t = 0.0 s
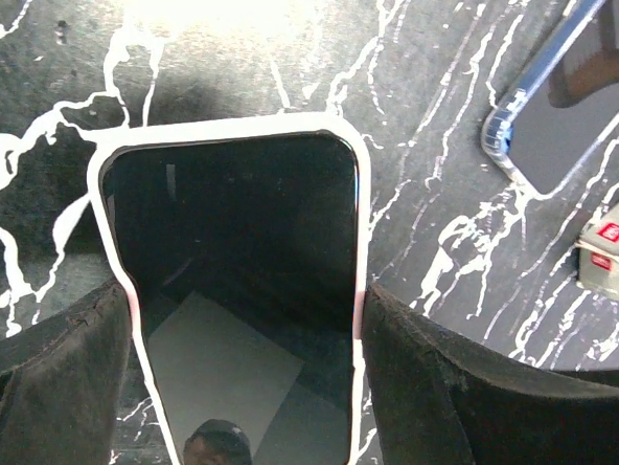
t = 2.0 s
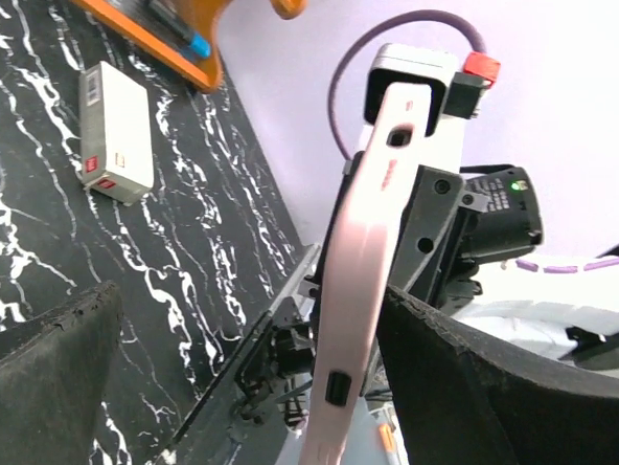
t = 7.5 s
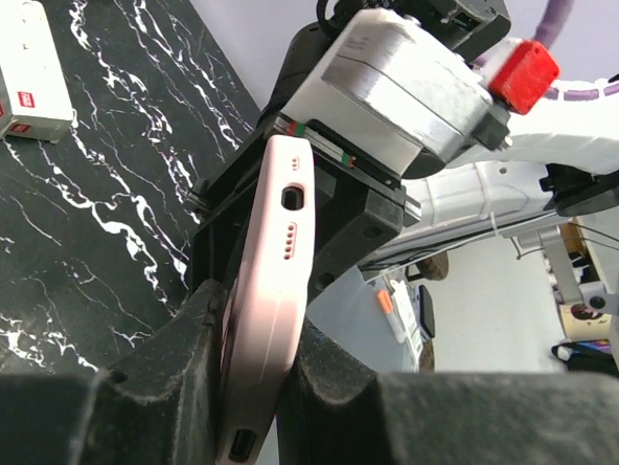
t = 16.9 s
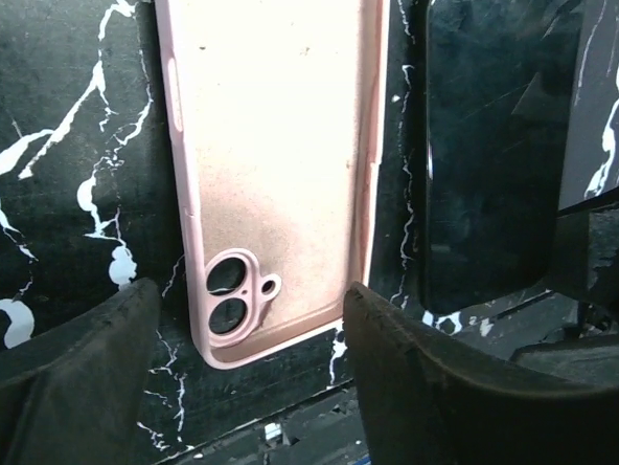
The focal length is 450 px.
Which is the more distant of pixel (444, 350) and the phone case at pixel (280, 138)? the phone case at pixel (280, 138)
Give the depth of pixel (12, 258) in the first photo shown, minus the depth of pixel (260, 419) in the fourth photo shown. -6.5 cm
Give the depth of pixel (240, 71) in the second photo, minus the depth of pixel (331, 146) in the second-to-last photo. 55.3 cm
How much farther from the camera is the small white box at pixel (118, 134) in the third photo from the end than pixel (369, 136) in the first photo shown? 17.8 cm
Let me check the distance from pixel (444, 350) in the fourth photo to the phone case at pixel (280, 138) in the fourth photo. approximately 8.8 cm
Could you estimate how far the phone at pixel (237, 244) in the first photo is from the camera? approximately 13.1 cm
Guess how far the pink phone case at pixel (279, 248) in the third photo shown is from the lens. approximately 9.4 cm
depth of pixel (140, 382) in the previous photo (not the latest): approximately 6.7 cm
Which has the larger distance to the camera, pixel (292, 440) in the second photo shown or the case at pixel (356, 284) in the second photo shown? pixel (292, 440) in the second photo shown
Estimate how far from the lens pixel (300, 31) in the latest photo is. approximately 14.2 cm
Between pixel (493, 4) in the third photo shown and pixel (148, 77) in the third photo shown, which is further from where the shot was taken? pixel (148, 77) in the third photo shown
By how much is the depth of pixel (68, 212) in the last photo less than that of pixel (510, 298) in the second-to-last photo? 265.7 cm
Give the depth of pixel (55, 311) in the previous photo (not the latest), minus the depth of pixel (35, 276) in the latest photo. 21.0 cm
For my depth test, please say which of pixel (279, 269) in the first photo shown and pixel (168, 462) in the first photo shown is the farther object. pixel (168, 462) in the first photo shown
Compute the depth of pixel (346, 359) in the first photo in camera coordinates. approximately 15.3 cm
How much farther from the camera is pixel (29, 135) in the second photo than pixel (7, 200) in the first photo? 19.4 cm
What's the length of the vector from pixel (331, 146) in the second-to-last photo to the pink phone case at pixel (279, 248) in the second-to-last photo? approximately 9.6 cm
